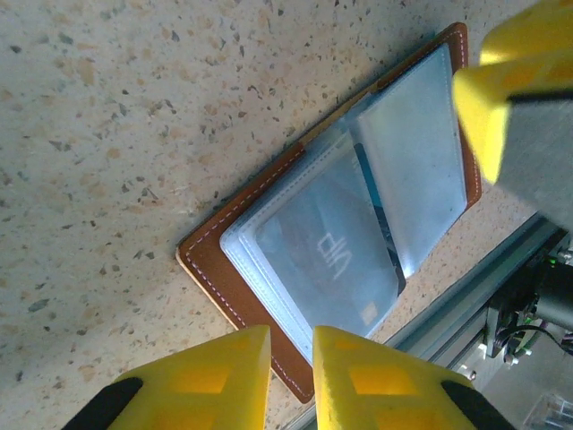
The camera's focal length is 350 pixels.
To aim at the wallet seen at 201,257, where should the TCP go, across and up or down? Adjust 2.8 cm to the left and 1.2 cm up.
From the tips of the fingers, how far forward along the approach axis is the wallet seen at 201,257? Something like 2.3 cm.
